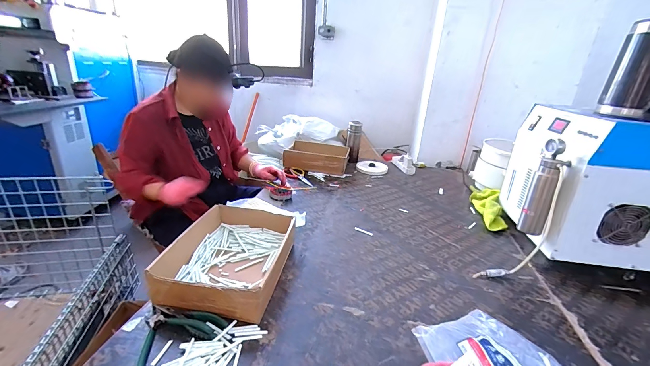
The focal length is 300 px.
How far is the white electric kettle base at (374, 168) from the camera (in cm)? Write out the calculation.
Edges: (356, 167), (388, 169)
Actual size ~ 16.8 cm
Apparent size = sqrt((388 - 356)**2 + (169 - 167)**2) = 32 px
Depth = focal length * actual size / apparent size = 300 * 16.8 / 32 = 157.5 cm
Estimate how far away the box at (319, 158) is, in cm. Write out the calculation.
Edges: (282, 153), (347, 162)
Actual size ~ 33.0 cm
Apparent size = sqrt((347 - 282)**2 + (162 - 153)**2) = 66 px
Depth = focal length * actual size / apparent size = 300 * 33.0 / 66 = 150.0 cm
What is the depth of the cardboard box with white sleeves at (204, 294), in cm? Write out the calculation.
Edges: (146, 267), (273, 292)
Actual size ~ 32.5 cm
Apparent size = sqrt((273 - 146)**2 + (292 - 267)**2) = 129 px
Depth = focal length * actual size / apparent size = 300 * 32.5 / 129 = 75.6 cm
